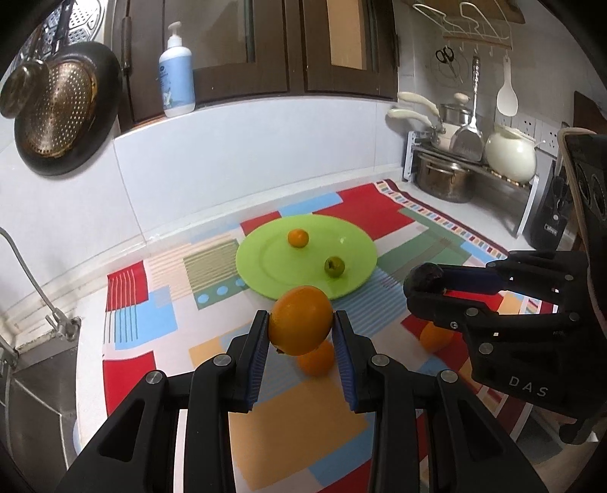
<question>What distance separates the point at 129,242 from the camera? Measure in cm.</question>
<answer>34.8</answer>
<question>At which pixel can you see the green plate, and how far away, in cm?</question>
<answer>265,266, 35.3 cm</answer>
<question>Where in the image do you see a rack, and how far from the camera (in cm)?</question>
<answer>409,157, 58.9 cm</answer>
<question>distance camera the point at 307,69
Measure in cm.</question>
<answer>40.6</answer>
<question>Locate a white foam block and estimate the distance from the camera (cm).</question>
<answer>White foam block not visible</answer>
